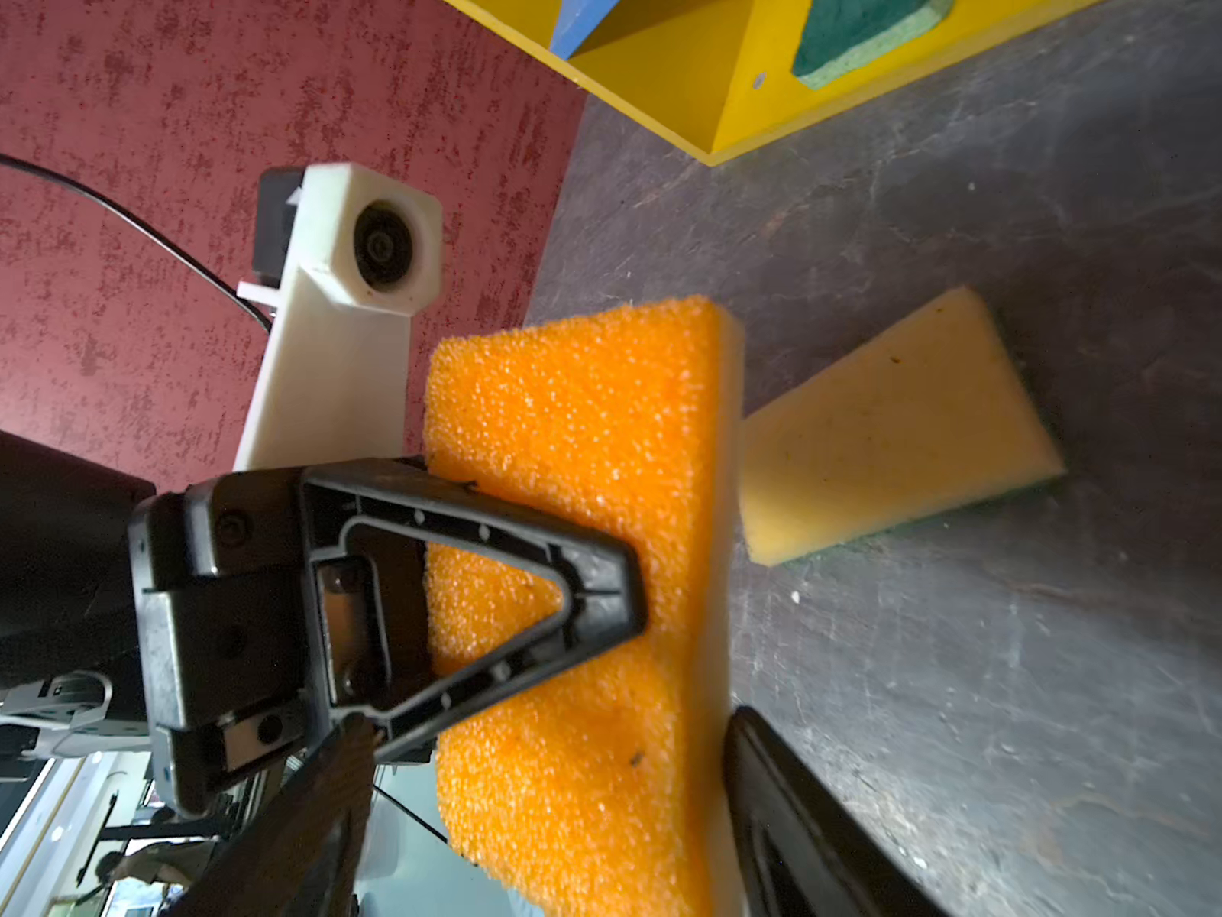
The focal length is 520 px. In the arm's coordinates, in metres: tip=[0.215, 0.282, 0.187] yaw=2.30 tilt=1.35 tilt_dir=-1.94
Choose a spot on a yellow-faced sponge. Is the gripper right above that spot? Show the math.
Yellow-faced sponge: pixel (895, 429)
Spot straight below the gripper: (576, 742)
Offset right in the picture ≈ 0.013 m
Offset up in the picture ≈ 0.104 m
Picture right, in the arm's axes = (cos(yaw), sin(yaw)) = (cos(2.30), sin(2.30)) = (-0.666, 0.746)
Picture up, in the arm's axes = (-sin(yaw), cos(yaw)) = (-0.746, -0.666)
Move = offset right · picture right + offset up · picture up = 0.013 · (-0.666, 0.746) + 0.104 · (-0.746, -0.666) = (-0.086, -0.060) m
Goal = tip + move = (0.215, 0.282) + (-0.086, -0.060) = (0.129, 0.222) m
Length of the move = √((-0.086)² + (-0.060)²) = 0.105 m
Lined up (within 0.02 m)? 0.105 ≥ 0.02, so no
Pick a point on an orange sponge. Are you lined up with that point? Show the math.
Orange sponge: pixel (578, 414)
Spot straight below the gripper: (576, 742)
Offset right in the picture ≈ 0.028 m
Offset up in the picture ≈ 0.049 m
Picture right, in the arm's axes = (cos(yaw), sin(yaw)) = (cos(2.30), sin(2.30)) = (-0.666, 0.746)
Picture up, in the arm's axes = (-sin(yaw), cos(yaw)) = (-0.746, -0.666)
Move = offset right · picture right + offset up · picture up = 0.028 · (-0.666, 0.746) + 0.049 · (-0.746, -0.666) = (-0.055, -0.012) m
Goal = tip + move = (0.215, 0.282) + (-0.055, -0.012) = (0.160, 0.270) m
Length of the move = √((-0.055)² + (-0.012)²) = 0.056 m
Lined up (within 0.02 m)? 0.056 ≥ 0.02, so no
